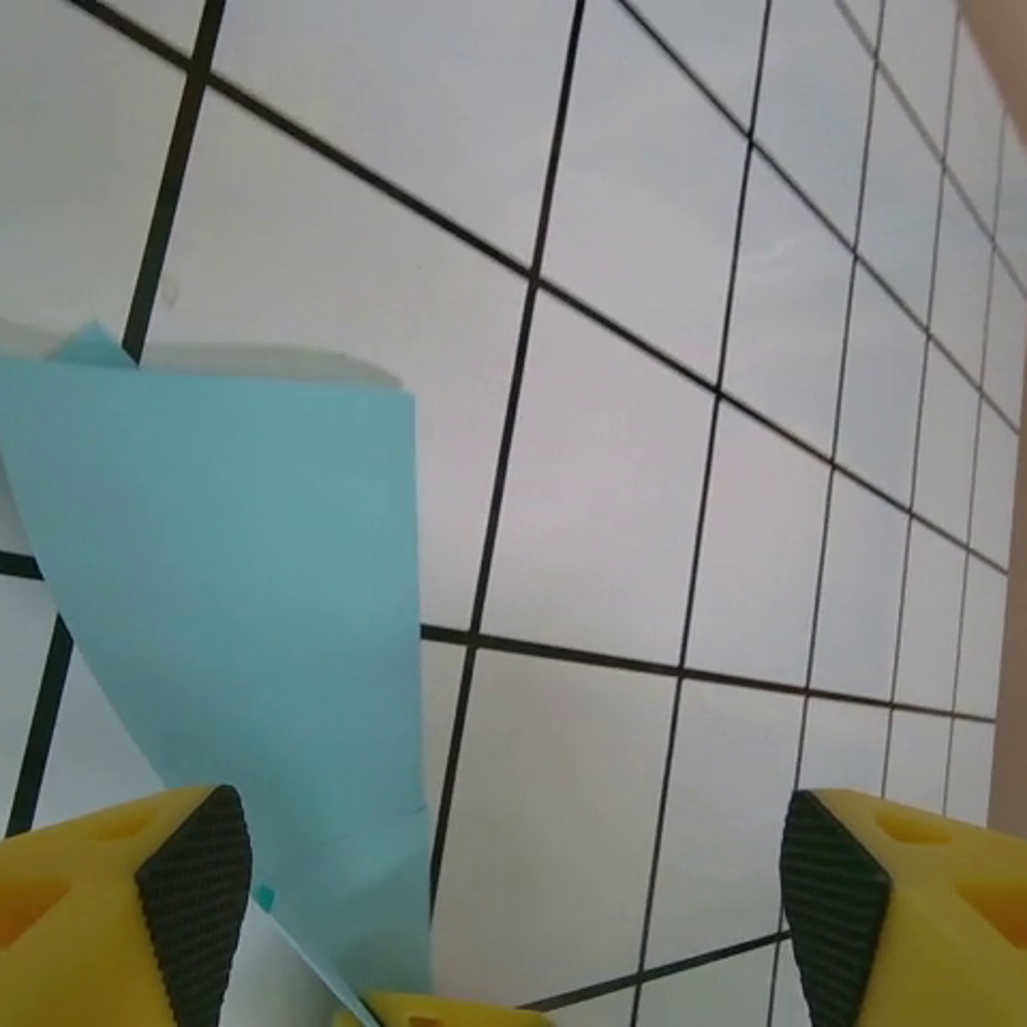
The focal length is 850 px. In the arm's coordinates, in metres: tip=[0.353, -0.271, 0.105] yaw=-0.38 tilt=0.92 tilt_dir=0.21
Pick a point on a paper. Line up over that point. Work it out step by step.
Paper: pixel (232, 621)
Where the gripper would land: (140, 699)
Gap right in the image ≈ 0.020 m
Gap up in the image ≈ 0.013 m
Image right, in the arm's axes = (cos(yaw), sin(yaw)) = (cos(-0.38), sin(-0.38)) = (0.929, -0.371)
Image up, in the arm's axes = (-sin(yaw), cos(yaw)) = (0.371, 0.929)
Move = gap right × image right + gap up × image up = 0.020 × (0.929, -0.371) + 0.013 × (0.371, 0.929) = (0.023, 0.005) m
Goal = tip + move = (0.353, -0.271) + (0.023, 0.005) = (0.376, -0.266) m
Length of the move = √(0.023² + 0.005²) = 0.024 m
Lined up to begin with (within 0.02 m)? 0.024 ≥ 0.02, so no
